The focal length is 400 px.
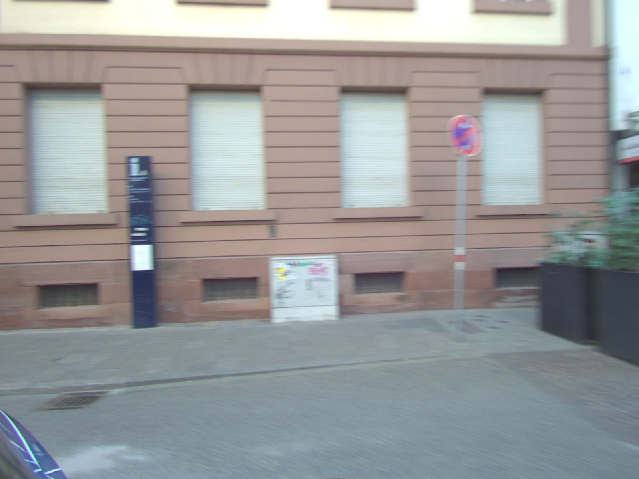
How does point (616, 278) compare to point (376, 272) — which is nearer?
point (616, 278)

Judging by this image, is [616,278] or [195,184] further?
[195,184]

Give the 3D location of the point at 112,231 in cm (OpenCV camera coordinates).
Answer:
(-352, -14, 694)

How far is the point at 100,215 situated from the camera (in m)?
6.86

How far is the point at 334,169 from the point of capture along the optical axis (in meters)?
7.13

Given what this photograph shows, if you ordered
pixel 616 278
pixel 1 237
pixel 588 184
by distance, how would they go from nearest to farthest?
pixel 616 278 → pixel 1 237 → pixel 588 184

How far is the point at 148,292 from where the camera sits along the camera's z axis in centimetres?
668

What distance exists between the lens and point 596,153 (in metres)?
7.42

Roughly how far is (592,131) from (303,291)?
6239 mm

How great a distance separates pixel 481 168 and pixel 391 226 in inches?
80.9

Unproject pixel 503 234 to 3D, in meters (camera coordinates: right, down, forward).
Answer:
(3.44, -0.10, 7.31)

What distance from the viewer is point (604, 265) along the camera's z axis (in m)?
4.87

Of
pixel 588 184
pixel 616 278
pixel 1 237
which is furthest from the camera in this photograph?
pixel 588 184

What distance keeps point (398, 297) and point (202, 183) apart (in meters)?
4.06

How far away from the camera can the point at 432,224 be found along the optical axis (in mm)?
7266

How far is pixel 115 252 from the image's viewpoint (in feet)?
22.8

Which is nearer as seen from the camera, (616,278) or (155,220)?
(616,278)

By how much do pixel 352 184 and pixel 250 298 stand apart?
8.96 ft

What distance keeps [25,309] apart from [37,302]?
21cm

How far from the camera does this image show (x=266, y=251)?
7072mm

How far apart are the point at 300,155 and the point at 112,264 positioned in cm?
367

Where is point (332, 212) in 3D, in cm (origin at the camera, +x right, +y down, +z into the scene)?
(23, -46, 713)

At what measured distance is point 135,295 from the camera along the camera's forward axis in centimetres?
666
